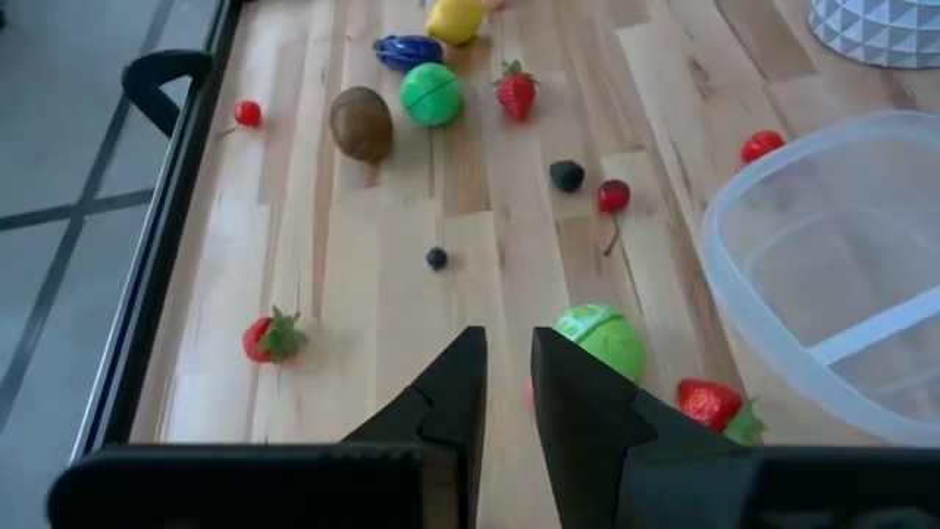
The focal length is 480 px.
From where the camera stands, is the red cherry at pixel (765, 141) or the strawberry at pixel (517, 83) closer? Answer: Should be the red cherry.
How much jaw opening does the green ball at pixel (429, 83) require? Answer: That'd be about 48 mm.
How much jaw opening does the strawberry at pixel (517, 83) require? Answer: 34 mm wide.
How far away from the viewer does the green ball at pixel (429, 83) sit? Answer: Roughly 381 mm from the viewpoint.
